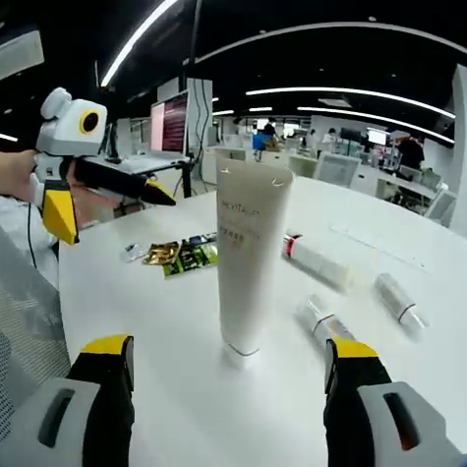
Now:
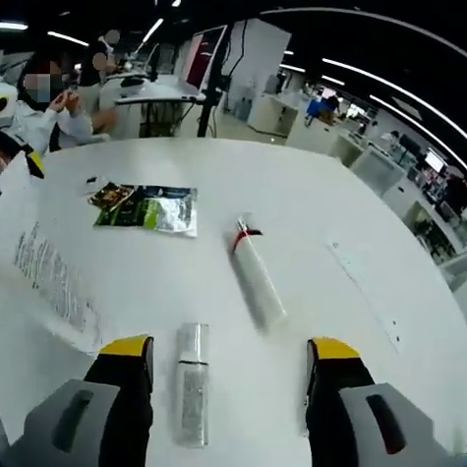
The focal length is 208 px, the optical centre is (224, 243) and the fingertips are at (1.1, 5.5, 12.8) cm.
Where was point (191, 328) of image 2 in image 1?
[306, 302]
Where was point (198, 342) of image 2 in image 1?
[317, 306]
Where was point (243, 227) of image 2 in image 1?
[287, 237]
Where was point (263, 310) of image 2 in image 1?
[335, 280]
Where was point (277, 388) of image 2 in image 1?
[377, 321]
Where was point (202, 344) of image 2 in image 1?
[320, 306]
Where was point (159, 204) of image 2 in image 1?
[210, 246]
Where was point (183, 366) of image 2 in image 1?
[321, 323]
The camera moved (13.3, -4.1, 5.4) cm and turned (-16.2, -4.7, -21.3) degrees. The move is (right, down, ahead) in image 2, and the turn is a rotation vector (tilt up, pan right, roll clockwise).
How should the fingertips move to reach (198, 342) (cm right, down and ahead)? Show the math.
In image 1: (317, 306)
Lens distortion: too large to triangulate
Estimated depth ≈ 17.8 cm
Right of the camera ≈ -2.5 cm
Down from the camera ≈ 9.3 cm
From the fingertips = (right, down, depth) − fingertips = (-2.5, 9.3, 17.8) − (1.1, 5.5, 12.8) = (-3.6, 3.8, 5.0) cm
Between the fingers? no
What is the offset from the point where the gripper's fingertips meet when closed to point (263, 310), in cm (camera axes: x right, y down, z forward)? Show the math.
In image 1: (335, 280)
Lens distortion: too large to triangulate
Estimated depth ≈ 23.8 cm
Right of the camera ≈ 4.7 cm
Down from the camera ≈ 8.1 cm
From the fingertips = (right, down, depth) − fingertips = (4.7, 8.1, 23.8) − (1.1, 5.5, 12.8) = (3.6, 2.6, 11.0) cm
Between the fingers? no
